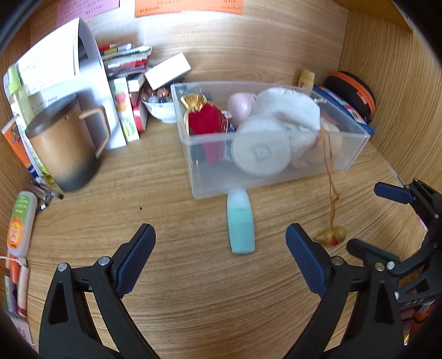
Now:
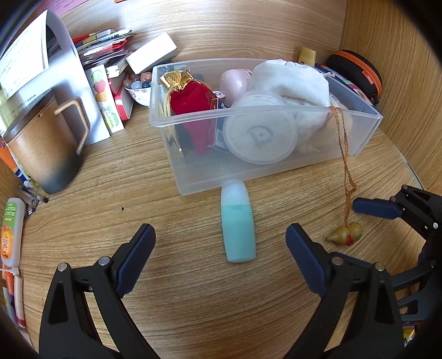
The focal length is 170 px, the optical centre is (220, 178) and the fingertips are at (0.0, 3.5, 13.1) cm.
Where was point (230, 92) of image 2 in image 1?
[236, 114]
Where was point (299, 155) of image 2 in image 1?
[293, 169]
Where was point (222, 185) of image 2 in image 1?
[228, 192]
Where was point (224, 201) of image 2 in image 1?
[229, 205]
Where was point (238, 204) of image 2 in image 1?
[241, 208]
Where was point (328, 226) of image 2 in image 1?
[316, 229]
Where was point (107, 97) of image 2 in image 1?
[127, 108]
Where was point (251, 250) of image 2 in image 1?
[251, 245]
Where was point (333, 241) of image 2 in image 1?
[320, 241]
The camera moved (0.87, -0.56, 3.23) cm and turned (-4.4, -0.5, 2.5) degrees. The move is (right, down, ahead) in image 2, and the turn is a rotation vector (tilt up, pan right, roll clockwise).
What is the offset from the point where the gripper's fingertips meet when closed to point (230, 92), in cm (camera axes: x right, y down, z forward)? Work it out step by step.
Same point in image 1: (236, 114)
Lens distortion: small
Without the rotation = (236, 114) rotated by (4.4, 0.5, -2.5) degrees = (235, 98)
Disparity in y = 98 - 92 = 6 px, too small to triangulate
Estimated depth ≈ 18.1 cm
Right of the camera ≈ 1.1 cm
Down from the camera ≈ -10.1 cm
From the fingertips = (right, down, depth) - fingertips = (1.1, -10.1, 18.1) - (0.0, 3.5, 13.1) = (1.1, -13.6, 5.0) cm
Between the fingers? no
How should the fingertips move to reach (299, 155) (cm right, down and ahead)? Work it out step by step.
Same point in image 1: (293, 169)
Lens distortion: small
Without the rotation = (293, 169) rotated by (4.4, 0.5, -2.5) degrees = (295, 153)
Disparity in x = 295 - 299 = -4 px, too small to triangulate
Estimated depth ≈ 14.5 cm
Right of the camera ≈ 7.3 cm
Down from the camera ≈ -2.2 cm
From the fingertips = (right, down, depth) - fingertips = (7.3, -2.2, 14.5) - (0.0, 3.5, 13.1) = (7.3, -5.7, 1.4) cm
Between the fingers? no
